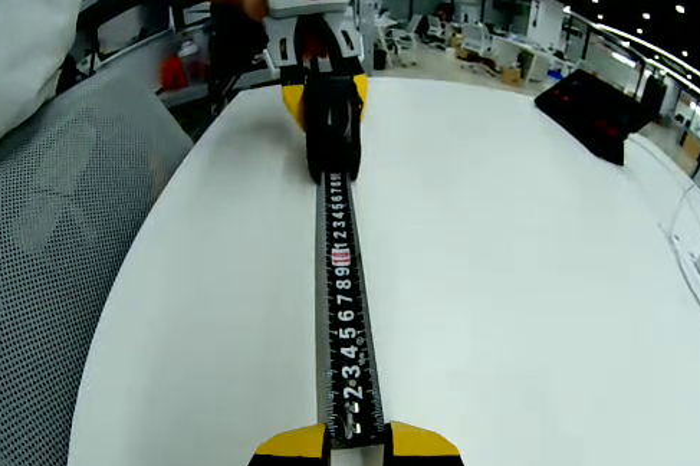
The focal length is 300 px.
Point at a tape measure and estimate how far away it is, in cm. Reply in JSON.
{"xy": [351, 403], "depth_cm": 12.2}
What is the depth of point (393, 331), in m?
0.16
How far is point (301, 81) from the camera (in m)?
0.24
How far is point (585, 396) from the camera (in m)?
0.13
